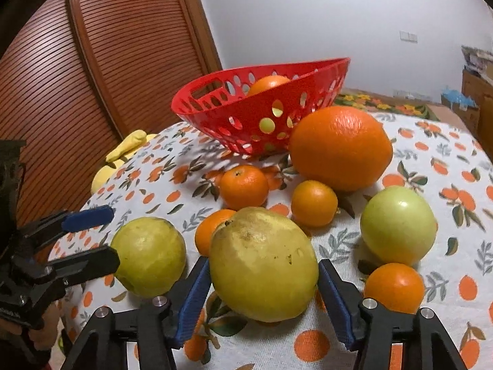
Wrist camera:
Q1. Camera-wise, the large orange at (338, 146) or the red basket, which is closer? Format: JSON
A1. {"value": "large orange"}

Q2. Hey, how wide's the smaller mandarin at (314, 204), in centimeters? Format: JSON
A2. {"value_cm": 3.4}

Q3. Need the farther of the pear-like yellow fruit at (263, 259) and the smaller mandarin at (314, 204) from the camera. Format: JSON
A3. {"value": "smaller mandarin"}

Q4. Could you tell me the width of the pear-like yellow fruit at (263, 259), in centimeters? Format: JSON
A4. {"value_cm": 5.6}

